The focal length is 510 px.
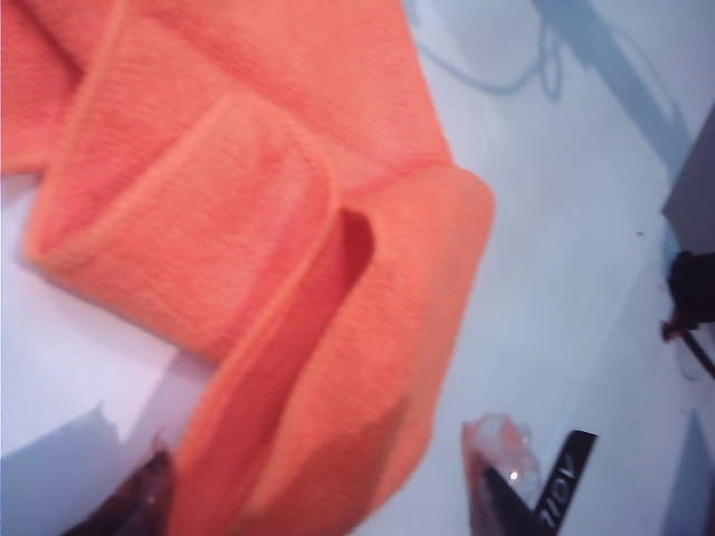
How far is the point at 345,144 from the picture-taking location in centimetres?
17.5

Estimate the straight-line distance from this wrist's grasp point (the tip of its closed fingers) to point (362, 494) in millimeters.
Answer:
37

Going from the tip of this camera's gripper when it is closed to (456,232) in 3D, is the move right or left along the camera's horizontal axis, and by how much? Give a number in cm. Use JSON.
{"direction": "right", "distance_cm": 3.7}

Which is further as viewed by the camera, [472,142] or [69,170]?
[472,142]

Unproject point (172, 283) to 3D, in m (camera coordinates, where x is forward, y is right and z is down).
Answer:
(0.121, -0.046, 0.003)

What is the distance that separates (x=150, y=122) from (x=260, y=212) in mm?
35

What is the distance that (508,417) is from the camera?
245mm

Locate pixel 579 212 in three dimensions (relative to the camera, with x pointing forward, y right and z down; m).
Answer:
(0.327, 0.136, -0.036)

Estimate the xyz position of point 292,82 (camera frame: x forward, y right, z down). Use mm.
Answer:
(159, -23, -59)

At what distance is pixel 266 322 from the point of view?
13.8 centimetres

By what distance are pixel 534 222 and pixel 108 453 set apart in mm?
237

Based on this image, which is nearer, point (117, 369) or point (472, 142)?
point (117, 369)

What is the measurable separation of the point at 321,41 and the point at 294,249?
7.5 centimetres

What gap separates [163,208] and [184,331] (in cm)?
3.1

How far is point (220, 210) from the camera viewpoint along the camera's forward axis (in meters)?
0.131

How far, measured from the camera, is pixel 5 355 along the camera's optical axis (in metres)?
0.111

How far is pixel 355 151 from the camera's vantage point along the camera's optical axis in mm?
179

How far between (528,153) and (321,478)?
0.232 meters

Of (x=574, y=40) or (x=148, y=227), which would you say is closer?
(x=148, y=227)

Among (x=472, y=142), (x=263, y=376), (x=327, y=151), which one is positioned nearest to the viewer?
(x=263, y=376)

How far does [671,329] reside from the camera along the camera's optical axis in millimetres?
428

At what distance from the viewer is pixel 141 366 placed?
12.9cm

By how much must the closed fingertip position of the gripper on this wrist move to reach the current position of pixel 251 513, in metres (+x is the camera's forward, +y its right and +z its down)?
(0.015, -0.016, 0.015)

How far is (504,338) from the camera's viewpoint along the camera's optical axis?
25.1cm

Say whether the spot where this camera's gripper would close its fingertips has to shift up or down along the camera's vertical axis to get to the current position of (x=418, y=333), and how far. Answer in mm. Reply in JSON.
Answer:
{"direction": "up", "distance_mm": 22}

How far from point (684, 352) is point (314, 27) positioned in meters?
0.440

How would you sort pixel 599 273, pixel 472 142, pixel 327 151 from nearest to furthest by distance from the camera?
pixel 327 151 → pixel 472 142 → pixel 599 273
